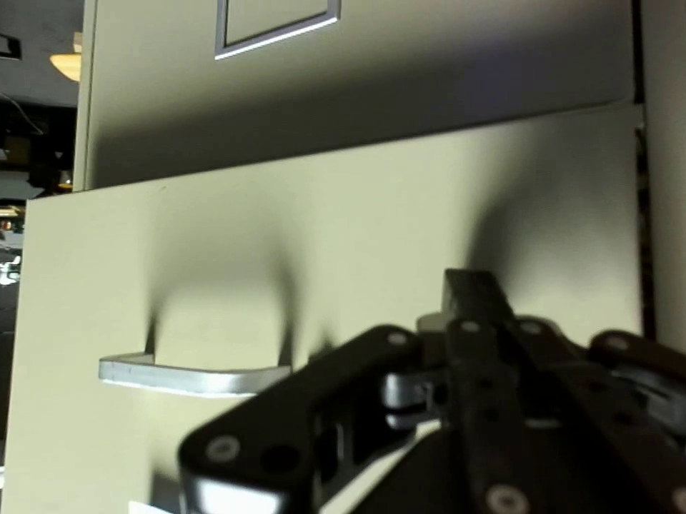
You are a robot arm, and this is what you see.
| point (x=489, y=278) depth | 16 centimetres |
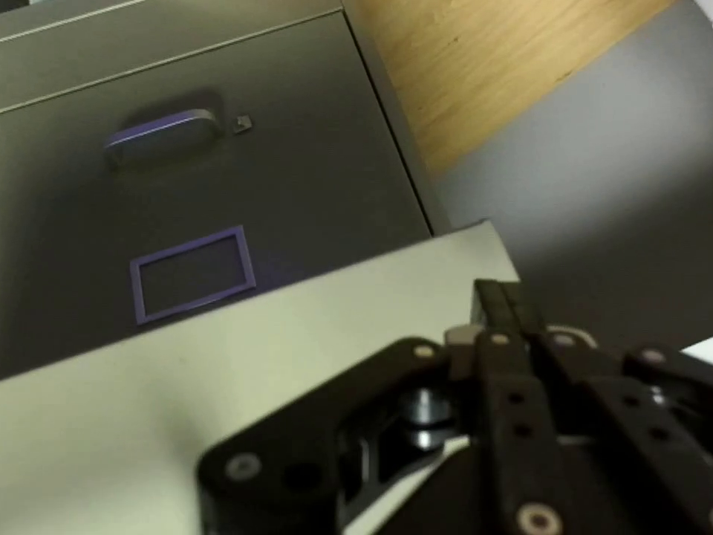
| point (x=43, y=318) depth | 43 centimetres |
